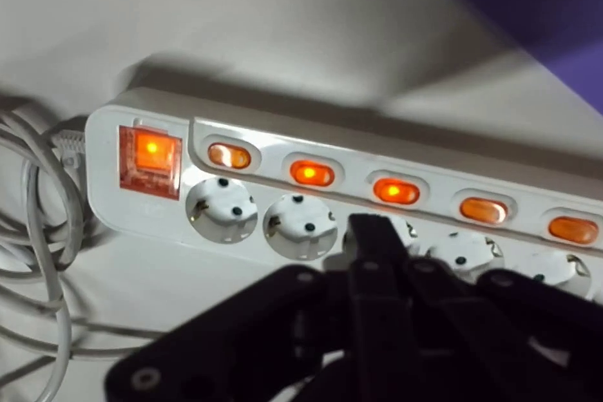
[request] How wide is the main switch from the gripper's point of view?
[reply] 33 millimeters
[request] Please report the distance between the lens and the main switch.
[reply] 238 millimeters
